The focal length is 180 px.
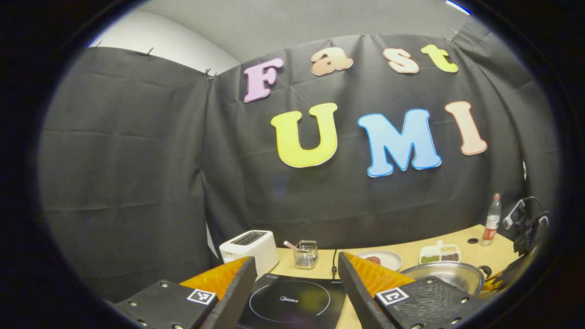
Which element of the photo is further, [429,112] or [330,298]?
[429,112]

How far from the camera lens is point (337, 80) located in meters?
0.842

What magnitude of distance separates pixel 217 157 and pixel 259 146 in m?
0.311

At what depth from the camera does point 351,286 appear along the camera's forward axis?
0.296 ft

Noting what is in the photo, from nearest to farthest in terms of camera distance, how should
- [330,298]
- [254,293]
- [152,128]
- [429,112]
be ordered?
[330,298], [254,293], [429,112], [152,128]

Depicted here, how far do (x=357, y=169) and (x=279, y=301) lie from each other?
68.2 cm

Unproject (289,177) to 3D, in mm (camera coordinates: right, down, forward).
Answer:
(-15, 72, 877)

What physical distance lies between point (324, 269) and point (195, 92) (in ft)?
4.998

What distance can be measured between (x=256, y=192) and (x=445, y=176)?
3.298 ft

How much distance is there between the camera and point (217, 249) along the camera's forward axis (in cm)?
99.8

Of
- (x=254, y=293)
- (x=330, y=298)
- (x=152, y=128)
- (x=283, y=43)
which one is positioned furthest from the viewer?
(x=283, y=43)

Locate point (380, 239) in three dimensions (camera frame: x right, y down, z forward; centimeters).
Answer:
(43.1, 41.6, 70.8)

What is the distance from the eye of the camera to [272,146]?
92.1cm

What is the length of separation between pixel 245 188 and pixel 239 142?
1.014 ft

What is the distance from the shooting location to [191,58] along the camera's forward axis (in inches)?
54.81

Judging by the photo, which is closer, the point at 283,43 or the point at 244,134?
the point at 244,134

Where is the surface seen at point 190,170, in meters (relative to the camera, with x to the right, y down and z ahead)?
(-0.651, 0.038, 0.987)

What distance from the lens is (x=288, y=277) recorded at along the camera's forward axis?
465mm

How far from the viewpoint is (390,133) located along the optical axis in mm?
721

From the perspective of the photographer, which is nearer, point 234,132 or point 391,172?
point 391,172

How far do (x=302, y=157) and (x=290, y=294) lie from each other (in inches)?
26.51

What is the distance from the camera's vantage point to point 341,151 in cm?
80.0

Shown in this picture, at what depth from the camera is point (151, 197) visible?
0.720m
